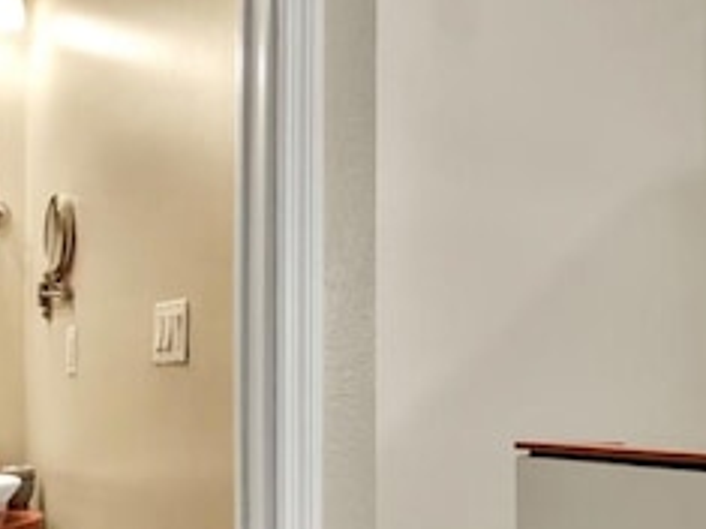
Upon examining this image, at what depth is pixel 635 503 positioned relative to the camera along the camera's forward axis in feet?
6.35

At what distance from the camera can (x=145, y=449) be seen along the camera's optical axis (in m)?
1.94

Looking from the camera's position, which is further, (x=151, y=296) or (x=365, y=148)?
(x=151, y=296)

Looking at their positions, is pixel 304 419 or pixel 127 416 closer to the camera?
pixel 304 419

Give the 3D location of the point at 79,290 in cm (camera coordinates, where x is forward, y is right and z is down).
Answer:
(240, -62, 7)

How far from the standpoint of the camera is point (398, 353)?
2956 millimetres

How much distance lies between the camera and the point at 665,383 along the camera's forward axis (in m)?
3.63

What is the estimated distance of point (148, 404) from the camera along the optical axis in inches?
75.8

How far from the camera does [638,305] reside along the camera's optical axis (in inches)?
142

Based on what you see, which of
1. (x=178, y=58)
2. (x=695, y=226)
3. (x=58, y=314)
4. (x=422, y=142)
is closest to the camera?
(x=178, y=58)

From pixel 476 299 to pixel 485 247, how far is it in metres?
0.18

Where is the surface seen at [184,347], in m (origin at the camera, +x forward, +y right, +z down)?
(1.74, -0.28, 0.15)

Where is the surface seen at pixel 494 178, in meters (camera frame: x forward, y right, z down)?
(3.26, 0.49, -0.29)

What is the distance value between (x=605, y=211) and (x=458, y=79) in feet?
2.59

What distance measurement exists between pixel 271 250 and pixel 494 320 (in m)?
1.88

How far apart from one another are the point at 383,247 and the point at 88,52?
0.97 m

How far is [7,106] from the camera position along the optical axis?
307cm

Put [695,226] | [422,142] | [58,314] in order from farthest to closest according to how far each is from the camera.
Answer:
[695,226] → [422,142] → [58,314]

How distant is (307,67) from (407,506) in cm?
181

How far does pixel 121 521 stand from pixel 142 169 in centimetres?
73

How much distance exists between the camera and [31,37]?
3053mm

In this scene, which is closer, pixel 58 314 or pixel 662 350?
pixel 58 314

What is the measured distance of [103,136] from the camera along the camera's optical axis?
7.60 feet
